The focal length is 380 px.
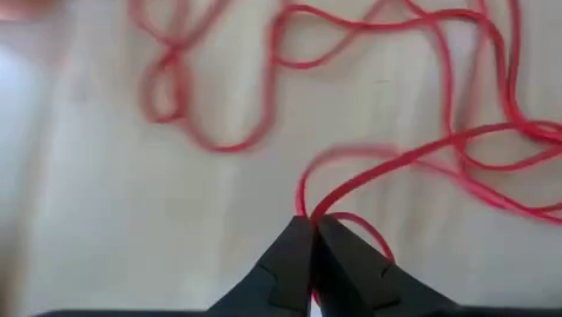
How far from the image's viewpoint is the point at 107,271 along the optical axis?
155 millimetres

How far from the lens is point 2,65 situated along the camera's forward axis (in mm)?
174

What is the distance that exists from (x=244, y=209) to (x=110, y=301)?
69mm

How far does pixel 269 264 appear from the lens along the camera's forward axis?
0.073 m

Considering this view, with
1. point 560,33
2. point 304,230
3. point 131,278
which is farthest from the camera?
point 131,278

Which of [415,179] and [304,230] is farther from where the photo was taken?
[415,179]

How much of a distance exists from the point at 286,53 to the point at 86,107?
0.293ft

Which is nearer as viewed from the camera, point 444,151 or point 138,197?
point 444,151

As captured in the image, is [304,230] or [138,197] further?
[138,197]

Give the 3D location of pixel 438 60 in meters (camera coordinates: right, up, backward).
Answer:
(0.055, 0.034, -0.134)

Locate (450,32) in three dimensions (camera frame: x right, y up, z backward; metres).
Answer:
(0.059, 0.044, -0.133)

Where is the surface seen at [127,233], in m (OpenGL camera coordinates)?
(-0.063, -0.031, -0.155)

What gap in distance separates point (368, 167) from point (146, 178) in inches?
3.45

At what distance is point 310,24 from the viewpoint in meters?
0.145

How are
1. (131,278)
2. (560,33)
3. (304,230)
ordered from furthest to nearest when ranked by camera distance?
(131,278)
(560,33)
(304,230)

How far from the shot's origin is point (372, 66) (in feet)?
0.454

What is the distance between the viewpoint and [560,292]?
0.120 m

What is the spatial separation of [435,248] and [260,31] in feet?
0.335

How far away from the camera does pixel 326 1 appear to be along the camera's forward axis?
14.4cm

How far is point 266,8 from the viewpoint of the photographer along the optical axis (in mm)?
149

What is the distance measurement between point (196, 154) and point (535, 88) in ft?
0.401

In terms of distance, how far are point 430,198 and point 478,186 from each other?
1.6cm

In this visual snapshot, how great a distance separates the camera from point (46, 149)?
6.55 inches
